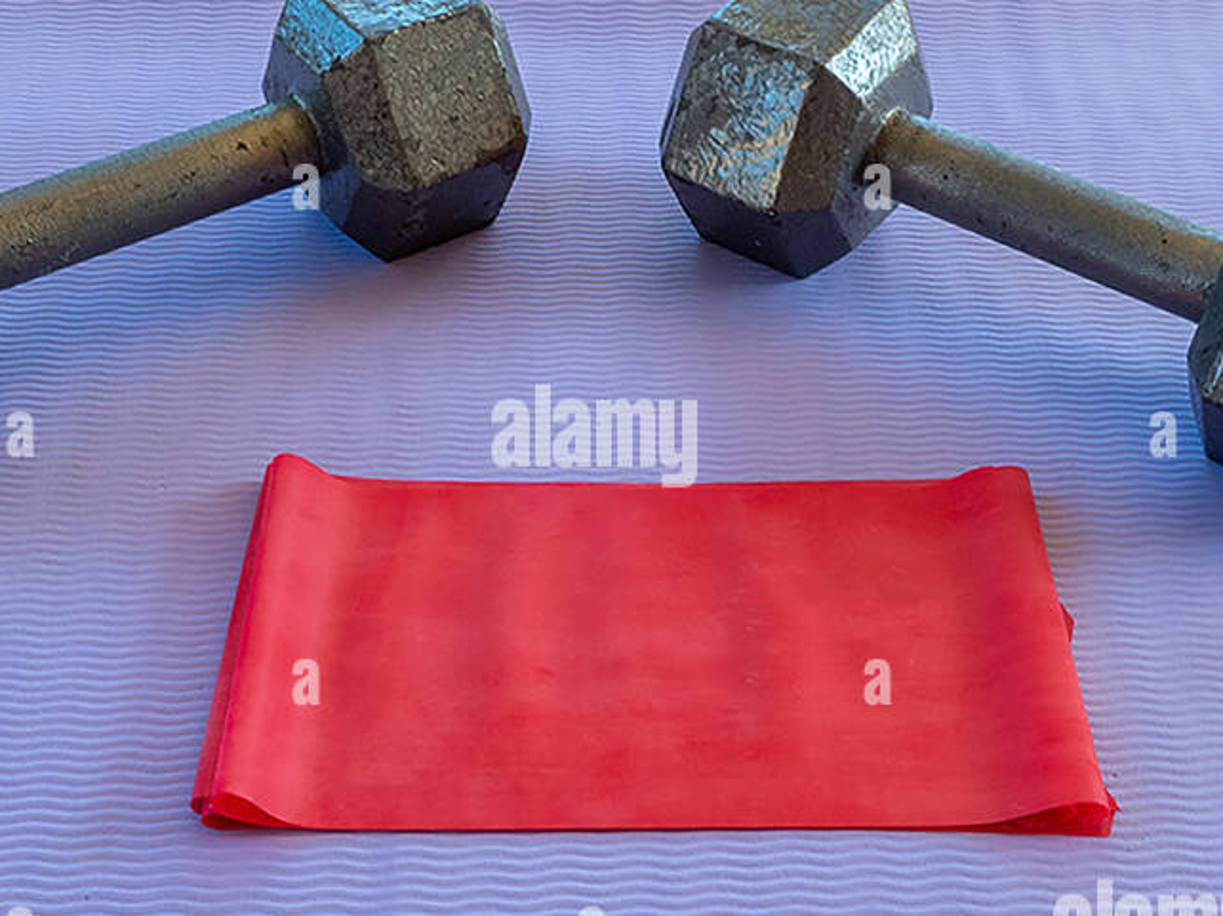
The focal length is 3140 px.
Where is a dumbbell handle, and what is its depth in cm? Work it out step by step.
Position in the image: (1050, 214)
Opposite edges: (875, 143), (1212, 280)
Size in pixels = √((1212 - 875)² + (280 - 143)²) = 364 px
Actual size ≈ 10.6 cm
Depth = focal length · actual size / size in pixels = 3140 · 10.6 / 364 = 91.4 cm
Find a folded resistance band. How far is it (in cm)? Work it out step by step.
Position in the image: (644, 663)
Opposite edges: (229, 656), (1067, 663)
Size in pixels = √((1067 - 229)² + (663 - 656)²) = 838 px
Actual size ≈ 22.2 cm
Depth = focal length · actual size / size in pixels = 3140 · 22.2 / 838 = 83.2 cm
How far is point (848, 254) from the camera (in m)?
0.966
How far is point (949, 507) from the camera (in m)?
0.875
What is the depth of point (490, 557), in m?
0.858
